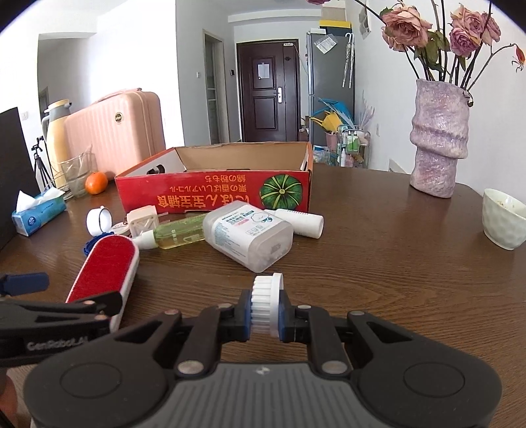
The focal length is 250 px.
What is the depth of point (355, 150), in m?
1.74
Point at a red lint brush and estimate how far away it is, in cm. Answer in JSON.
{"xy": [105, 268], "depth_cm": 20.1}
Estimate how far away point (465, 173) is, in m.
0.53
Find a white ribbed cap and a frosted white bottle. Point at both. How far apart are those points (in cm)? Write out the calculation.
White ribbed cap: at (265, 305), depth ≈ 12.1 cm
Frosted white bottle: at (248, 235), depth ≈ 23.9 cm
Offset in the image plane ≈ 3.9 cm
Depth offset = 23.9 - 12.1 = 11.8 cm
Straight-line distance = sqrt(offset in the image plane^2 + depth offset^2) = sqrt(3.9^2 + 11.8^2) = 12.4 cm
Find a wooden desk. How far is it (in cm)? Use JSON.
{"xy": [378, 263], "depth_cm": 25.6}
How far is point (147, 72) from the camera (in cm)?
221.1
